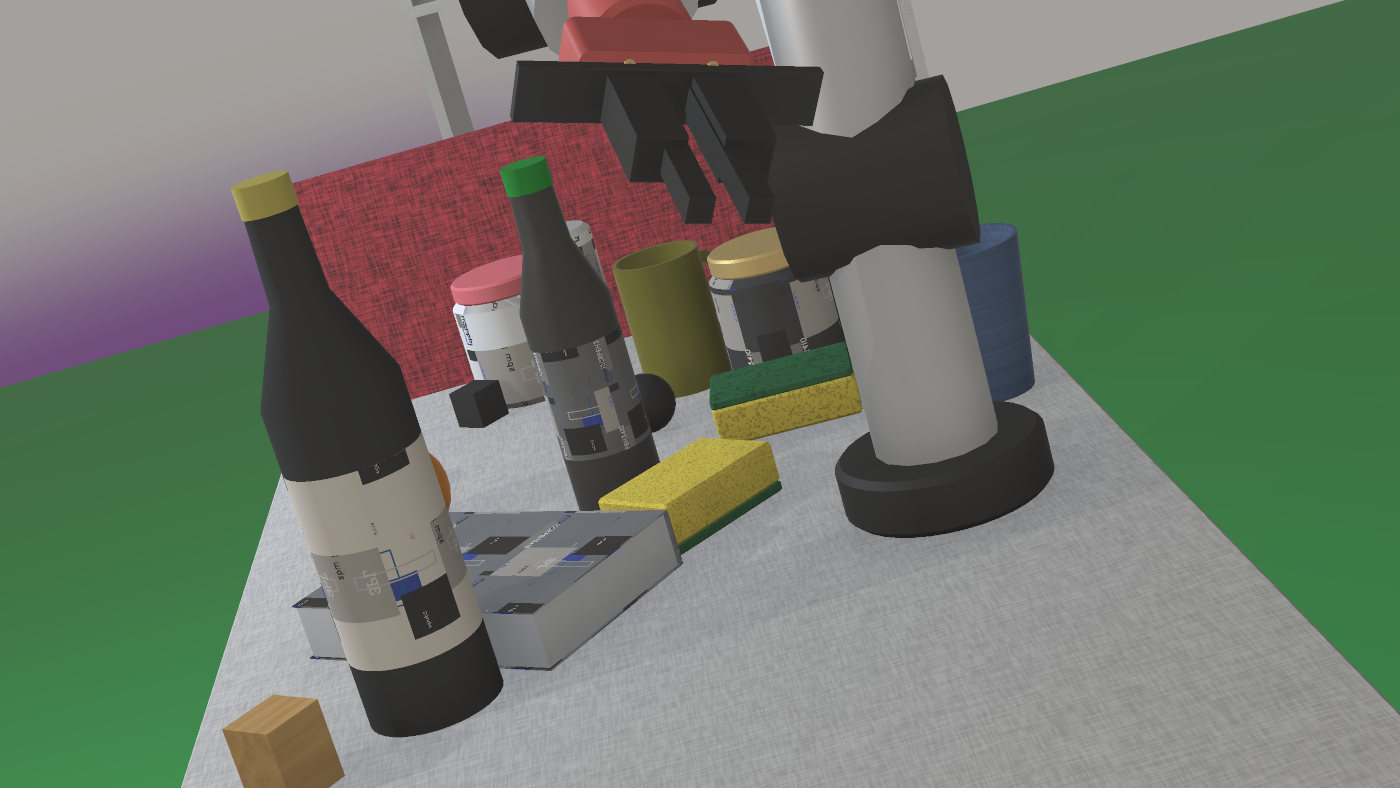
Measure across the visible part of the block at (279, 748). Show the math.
Physical size ~ 5.0 cm
Edges: (235, 764), (328, 731)
Apparent size = sqrt((328 - 235)**2 + (764 - 731)**2) = 99 px
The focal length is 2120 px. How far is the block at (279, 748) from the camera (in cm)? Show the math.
Depth = focal length * physical size / apparent size = 2120 * 5.0 / 99 = 107.1 cm
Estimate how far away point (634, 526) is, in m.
1.234
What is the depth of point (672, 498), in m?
1.269
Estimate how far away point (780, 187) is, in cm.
115.4
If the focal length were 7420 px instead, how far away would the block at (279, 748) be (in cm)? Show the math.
Depth = focal length * physical size / apparent size = 7420 * 5.0 / 99 = 374.7 cm
